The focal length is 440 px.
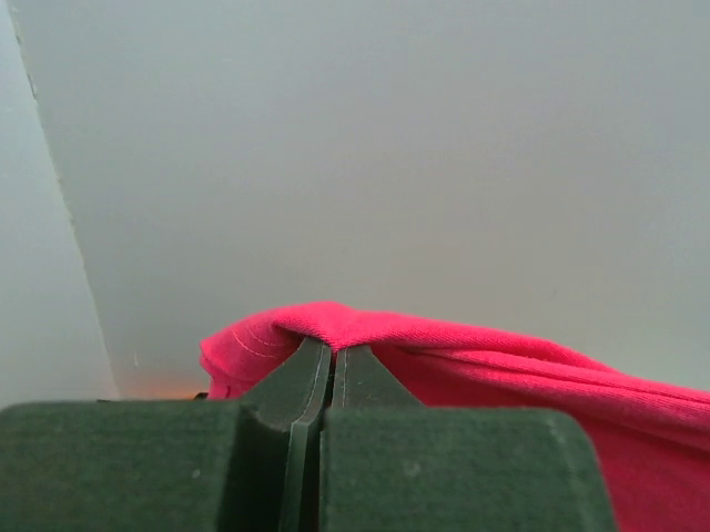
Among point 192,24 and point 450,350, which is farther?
point 192,24

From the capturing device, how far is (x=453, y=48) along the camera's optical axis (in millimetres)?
454

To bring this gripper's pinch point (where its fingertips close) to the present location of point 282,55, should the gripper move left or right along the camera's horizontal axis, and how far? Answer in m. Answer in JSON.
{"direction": "left", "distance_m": 0.073}

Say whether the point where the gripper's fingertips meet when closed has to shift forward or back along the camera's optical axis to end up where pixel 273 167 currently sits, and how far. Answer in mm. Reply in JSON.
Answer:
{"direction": "forward", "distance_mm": 365}

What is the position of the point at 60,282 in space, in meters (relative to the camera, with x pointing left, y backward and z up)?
(0.359, -0.519, -0.013)

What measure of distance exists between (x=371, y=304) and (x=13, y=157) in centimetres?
44.4

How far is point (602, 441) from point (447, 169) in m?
0.416

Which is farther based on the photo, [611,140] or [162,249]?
[162,249]

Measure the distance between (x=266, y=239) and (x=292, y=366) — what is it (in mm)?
482

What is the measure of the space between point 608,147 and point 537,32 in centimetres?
16.5

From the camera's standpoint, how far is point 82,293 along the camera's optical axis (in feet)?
1.880

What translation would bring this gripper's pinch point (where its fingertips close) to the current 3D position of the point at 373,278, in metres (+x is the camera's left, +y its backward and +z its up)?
(-0.028, -0.455, 0.008)

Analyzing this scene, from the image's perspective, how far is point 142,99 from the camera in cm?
46.8

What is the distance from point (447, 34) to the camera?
448mm

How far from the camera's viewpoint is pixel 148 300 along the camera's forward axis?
616mm

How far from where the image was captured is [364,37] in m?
0.447

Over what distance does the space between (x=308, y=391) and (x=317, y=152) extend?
0.455 meters

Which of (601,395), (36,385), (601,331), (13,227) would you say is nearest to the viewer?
(601,395)

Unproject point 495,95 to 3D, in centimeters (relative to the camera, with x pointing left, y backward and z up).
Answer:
(-15.3, -48.1, 19.5)

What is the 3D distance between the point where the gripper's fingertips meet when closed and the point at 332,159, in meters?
0.394

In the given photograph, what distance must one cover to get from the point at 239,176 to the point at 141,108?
0.125m

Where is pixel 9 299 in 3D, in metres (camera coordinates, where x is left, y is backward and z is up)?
(0.347, -0.427, -0.028)

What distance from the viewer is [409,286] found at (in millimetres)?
614

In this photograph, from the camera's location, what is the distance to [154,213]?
1.766 feet

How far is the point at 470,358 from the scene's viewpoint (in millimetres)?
139

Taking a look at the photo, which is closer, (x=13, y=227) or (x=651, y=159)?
(x=13, y=227)

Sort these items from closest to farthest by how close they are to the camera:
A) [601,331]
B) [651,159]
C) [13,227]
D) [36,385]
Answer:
[13,227], [36,385], [651,159], [601,331]
